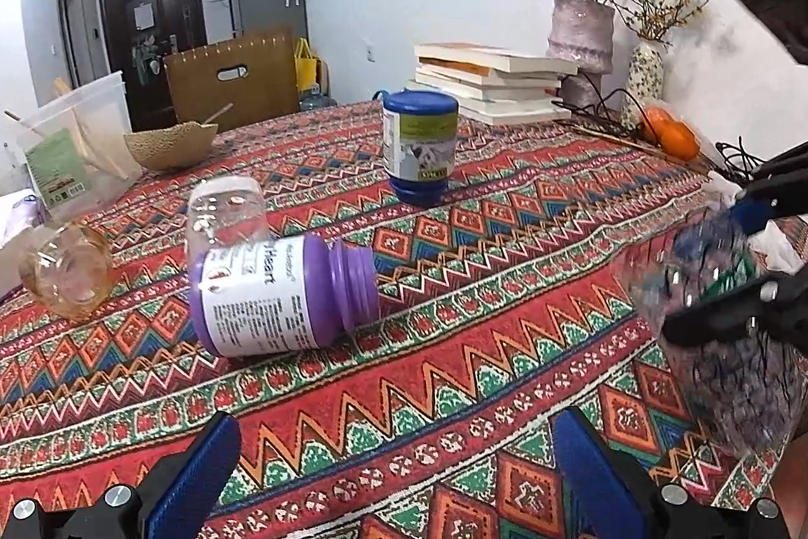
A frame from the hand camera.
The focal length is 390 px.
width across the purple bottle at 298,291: 58 millimeters.
